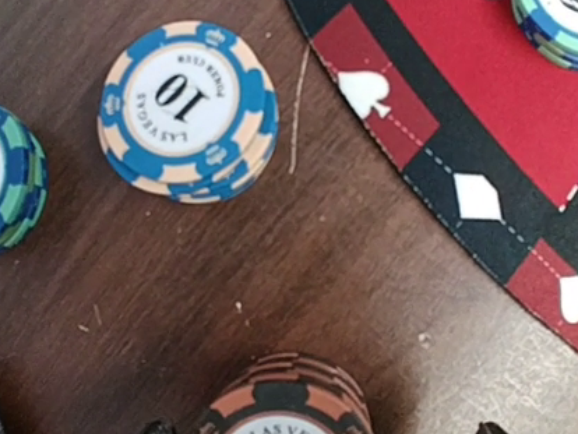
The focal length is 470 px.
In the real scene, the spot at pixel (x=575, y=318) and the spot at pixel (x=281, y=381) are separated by 0.086 m, point to point.
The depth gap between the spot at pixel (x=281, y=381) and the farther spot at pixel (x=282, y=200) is 0.033 m.
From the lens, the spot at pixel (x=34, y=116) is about 0.126 m away.
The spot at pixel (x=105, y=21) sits 0.128 m from the camera.
